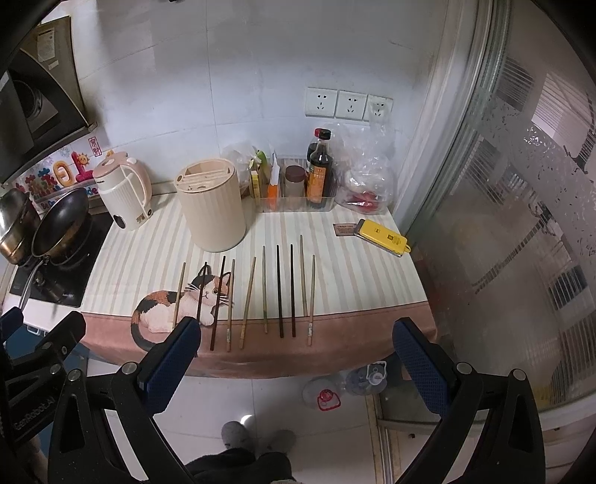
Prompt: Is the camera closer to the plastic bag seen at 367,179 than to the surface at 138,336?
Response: no

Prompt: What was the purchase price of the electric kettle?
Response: The photo cannot tell.

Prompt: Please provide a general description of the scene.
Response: The photo shows a kitchen counter against a tiled wall, with a stove and pans at the left and a sliding glass door at the right. Various containers, bottles and bags stand towards the back of the counter, and a number of thin sticks are laid out in front of them. Parts of a gripper frame the view, and a person's feet are visible on the floor below.

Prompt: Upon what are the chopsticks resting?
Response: A striped tablecloth.

